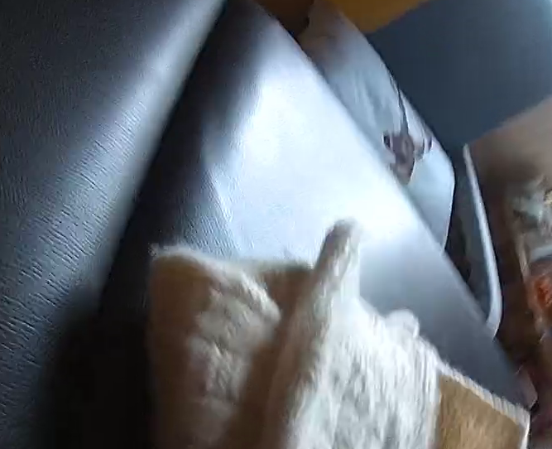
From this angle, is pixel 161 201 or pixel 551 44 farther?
pixel 551 44

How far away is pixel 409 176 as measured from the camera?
0.857 metres

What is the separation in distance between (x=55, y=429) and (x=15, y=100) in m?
0.114

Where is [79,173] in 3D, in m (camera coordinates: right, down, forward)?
(-0.070, -0.021, 0.174)

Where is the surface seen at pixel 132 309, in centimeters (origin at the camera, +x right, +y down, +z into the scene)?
(-5.1, 2.9, 17.2)

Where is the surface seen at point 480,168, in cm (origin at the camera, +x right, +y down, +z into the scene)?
(61.9, -19.2, 147.5)

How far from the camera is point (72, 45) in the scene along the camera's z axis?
0.640ft

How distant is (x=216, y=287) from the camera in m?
0.155

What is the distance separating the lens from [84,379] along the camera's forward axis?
145 millimetres

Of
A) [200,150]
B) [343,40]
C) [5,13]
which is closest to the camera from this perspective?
[5,13]

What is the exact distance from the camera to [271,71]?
0.338m

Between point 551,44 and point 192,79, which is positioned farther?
point 551,44

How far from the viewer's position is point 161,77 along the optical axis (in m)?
0.238

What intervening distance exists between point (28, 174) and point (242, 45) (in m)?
0.203

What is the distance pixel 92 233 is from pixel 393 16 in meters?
0.846

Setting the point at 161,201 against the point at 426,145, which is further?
the point at 426,145

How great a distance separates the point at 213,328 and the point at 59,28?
144mm

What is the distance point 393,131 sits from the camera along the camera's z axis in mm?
827

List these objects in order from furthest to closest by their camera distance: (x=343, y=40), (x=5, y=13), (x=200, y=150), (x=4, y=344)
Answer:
(x=343, y=40), (x=200, y=150), (x=5, y=13), (x=4, y=344)

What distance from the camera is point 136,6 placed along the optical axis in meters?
0.240

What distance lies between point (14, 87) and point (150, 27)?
0.097m

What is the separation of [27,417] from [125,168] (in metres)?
0.105

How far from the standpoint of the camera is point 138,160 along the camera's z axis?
204 millimetres
